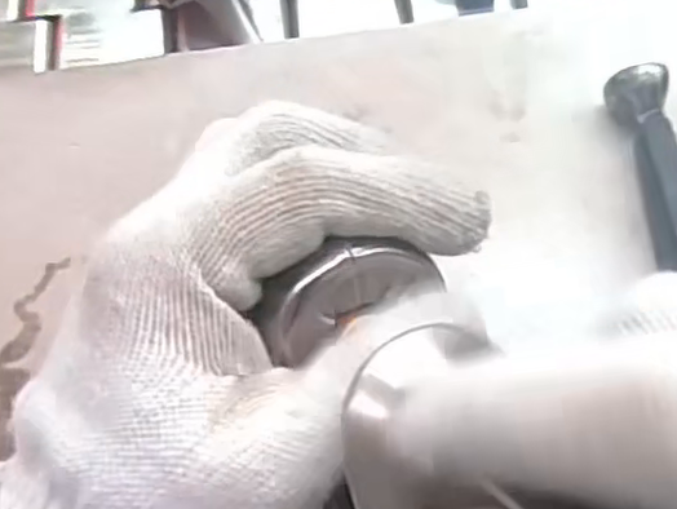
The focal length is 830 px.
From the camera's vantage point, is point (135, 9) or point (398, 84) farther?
point (135, 9)

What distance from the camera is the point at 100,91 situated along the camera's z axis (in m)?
0.376

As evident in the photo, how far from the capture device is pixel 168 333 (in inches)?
7.65

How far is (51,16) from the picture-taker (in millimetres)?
463

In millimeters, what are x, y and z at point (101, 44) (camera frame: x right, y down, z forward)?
(-126, -114, 452)

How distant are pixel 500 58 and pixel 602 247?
0.331 ft

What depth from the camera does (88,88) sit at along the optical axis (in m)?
0.377

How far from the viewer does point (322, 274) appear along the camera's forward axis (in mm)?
207

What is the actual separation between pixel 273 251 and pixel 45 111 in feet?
0.711

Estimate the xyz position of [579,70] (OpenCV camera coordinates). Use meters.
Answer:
(0.108, -0.083, 0.358)

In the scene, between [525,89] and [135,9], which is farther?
[135,9]

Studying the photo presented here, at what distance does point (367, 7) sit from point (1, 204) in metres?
0.215

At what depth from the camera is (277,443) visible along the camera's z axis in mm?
189

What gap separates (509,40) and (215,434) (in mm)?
252

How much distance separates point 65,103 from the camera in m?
0.375

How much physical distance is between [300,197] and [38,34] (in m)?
0.320

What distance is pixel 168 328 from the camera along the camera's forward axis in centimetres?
19.4

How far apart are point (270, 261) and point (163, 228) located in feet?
0.085

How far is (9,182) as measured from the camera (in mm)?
359

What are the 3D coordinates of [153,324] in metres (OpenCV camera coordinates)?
(-0.041, 0.015, 0.194)
